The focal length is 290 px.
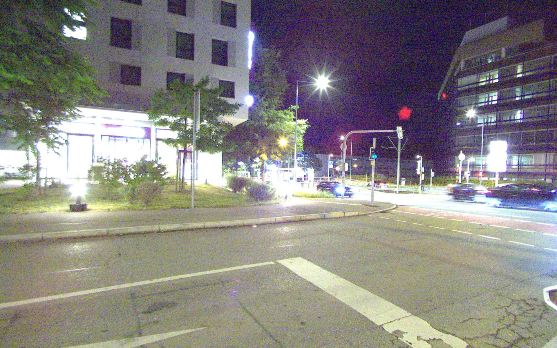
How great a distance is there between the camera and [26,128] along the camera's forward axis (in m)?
8.50

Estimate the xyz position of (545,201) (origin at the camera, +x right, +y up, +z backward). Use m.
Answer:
(14.12, -1.32, -15.25)

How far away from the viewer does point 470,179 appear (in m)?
51.4

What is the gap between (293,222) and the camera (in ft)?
27.3

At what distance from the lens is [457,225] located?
8888 mm

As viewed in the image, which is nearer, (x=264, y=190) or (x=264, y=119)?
(x=264, y=190)

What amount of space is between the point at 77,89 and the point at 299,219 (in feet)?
23.5

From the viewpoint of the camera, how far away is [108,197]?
34.7 ft

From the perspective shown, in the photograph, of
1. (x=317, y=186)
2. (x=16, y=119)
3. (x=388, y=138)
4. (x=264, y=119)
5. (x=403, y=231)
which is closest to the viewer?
(x=403, y=231)

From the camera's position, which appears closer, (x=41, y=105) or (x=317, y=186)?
(x=41, y=105)

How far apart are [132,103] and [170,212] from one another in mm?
10912

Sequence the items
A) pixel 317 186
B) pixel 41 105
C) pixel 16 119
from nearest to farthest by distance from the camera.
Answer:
1. pixel 16 119
2. pixel 41 105
3. pixel 317 186

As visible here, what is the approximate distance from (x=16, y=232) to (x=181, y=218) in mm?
3230

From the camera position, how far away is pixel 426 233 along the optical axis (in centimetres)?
746

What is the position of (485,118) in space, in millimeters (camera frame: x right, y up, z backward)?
(38904, 10581, -54263)

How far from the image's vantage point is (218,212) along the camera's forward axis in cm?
872

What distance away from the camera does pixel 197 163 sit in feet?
68.5

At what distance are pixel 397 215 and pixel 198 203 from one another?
7324 mm

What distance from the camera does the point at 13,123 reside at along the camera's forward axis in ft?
26.9

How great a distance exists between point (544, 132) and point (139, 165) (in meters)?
60.5

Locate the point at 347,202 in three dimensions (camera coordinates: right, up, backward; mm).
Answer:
(3345, -1247, -14229)

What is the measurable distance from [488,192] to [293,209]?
1454 cm

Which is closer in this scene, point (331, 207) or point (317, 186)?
point (331, 207)
